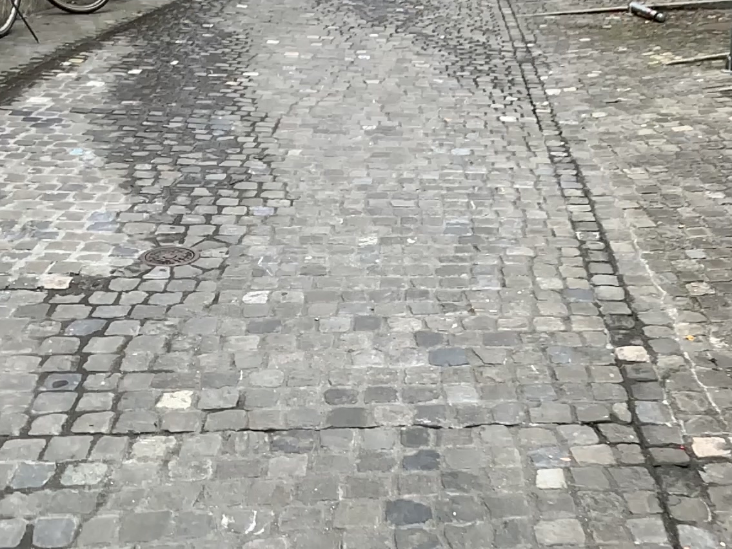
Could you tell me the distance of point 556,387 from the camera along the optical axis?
8.81 feet

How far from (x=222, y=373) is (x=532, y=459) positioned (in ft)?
2.90

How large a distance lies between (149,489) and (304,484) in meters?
0.34

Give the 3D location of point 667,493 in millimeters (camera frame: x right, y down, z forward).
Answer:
(667, 486, 2241)

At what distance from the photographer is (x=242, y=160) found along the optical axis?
14.9 feet

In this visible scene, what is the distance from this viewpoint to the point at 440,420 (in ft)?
8.34

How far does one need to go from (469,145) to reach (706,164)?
1.09 meters

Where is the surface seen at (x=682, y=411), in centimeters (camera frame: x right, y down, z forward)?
(80, 35, 256)

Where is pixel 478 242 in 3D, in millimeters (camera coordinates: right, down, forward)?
(403, -115, 3643)

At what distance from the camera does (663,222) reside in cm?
384

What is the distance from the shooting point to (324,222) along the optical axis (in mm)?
3825

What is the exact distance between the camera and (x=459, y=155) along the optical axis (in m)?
4.65

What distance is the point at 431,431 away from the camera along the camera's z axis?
2.50 m

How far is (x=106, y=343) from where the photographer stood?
9.67 feet

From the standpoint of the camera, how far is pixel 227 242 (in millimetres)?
3649
